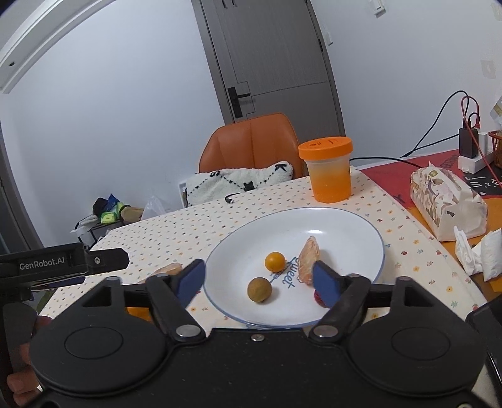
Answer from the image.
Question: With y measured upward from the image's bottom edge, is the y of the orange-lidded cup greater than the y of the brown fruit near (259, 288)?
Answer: yes

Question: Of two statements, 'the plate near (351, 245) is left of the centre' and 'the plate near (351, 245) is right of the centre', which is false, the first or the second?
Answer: the first

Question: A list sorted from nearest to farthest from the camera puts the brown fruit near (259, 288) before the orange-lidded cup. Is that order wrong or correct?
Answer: correct

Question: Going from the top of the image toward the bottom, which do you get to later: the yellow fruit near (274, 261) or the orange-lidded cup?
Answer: the yellow fruit

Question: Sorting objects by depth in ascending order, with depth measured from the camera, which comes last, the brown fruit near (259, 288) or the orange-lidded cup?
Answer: the orange-lidded cup

